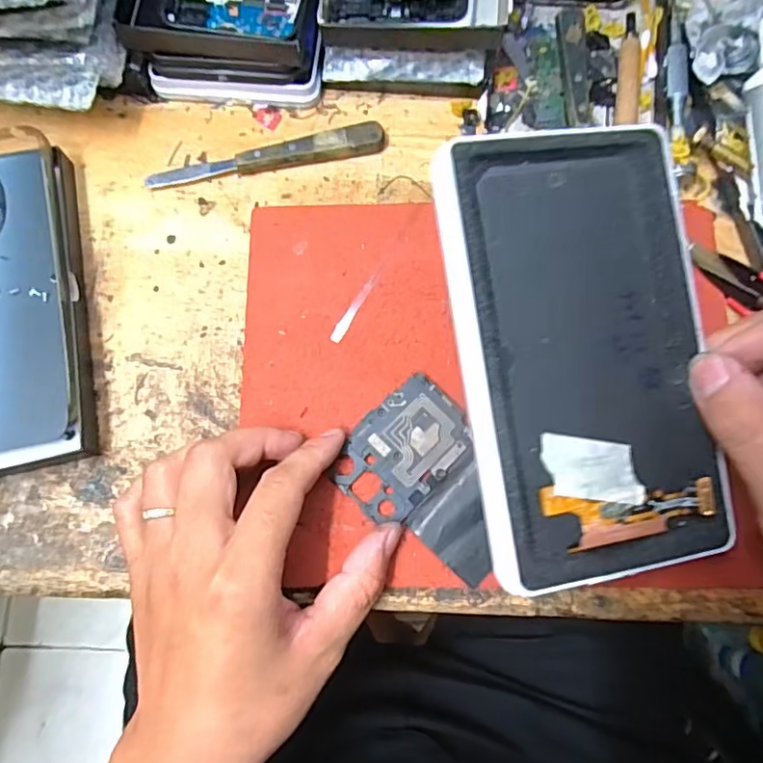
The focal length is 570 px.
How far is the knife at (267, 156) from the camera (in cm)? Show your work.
Edge pixels: (145, 183), (385, 135)
Physical span parallel to the image plane: about 13.9 cm
Span in pixels = sqrt((385 - 145)^2 + (183 - 135)^2) = 245 px
Depth = focal length * physical span / span in pixels = 570 * 13.9 / 245 = 32.3 cm
